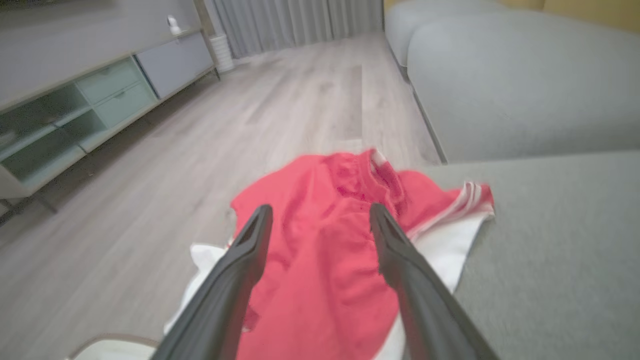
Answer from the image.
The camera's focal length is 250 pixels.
What's the camera depth reading for the point at (201, 167)? (Unit: centimetres) Tell me briefly.

Depth: 124.0 cm.

Roughly how far is the point at (170, 13) from the point at (208, 293) in the actual scene? (Unit: centimetres) Tell me briefly.

The distance is about 317.7 cm.

Find the depth of the point at (409, 121). (Unit: centimetres) Tell me briefly.

Its depth is about 118.2 cm.

